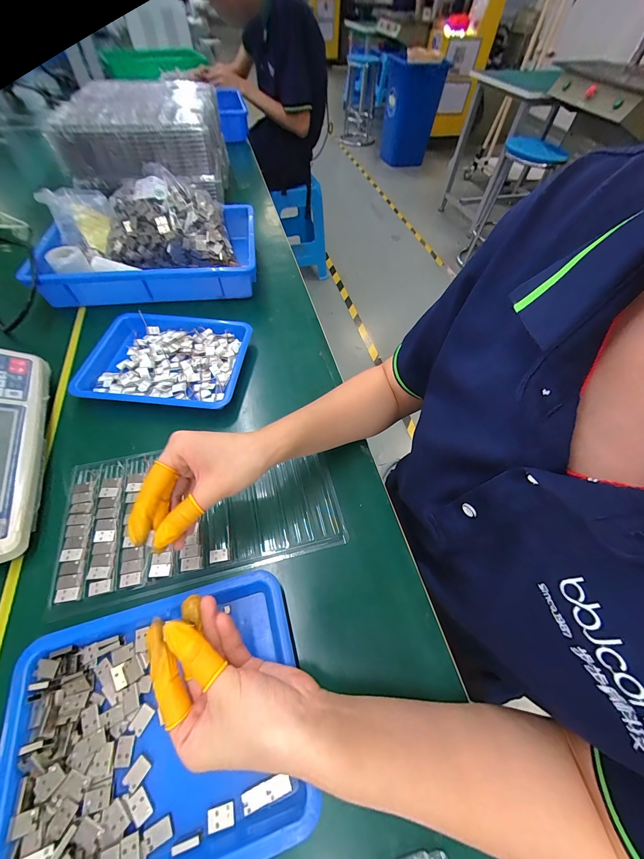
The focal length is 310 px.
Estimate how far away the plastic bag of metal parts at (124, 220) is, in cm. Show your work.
Endpoints: (53, 218), (223, 211)
Real size ≈ 31.5 cm
Size in pixels = √((223 − 53)² + (218 − 211)²) = 170 px
Distance = focal length × real size ÷ size in pixels = 310 × 31.5 ÷ 170 = 57.4 cm
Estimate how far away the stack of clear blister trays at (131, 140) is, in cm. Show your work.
Endpoints: (44, 128), (225, 145)
Real size ≈ 41.5 cm
Size in pixels = √((225 − 44)² + (145 − 128)²) = 182 px
Distance = focal length × real size ÷ size in pixels = 310 × 41.5 ÷ 182 = 70.7 cm
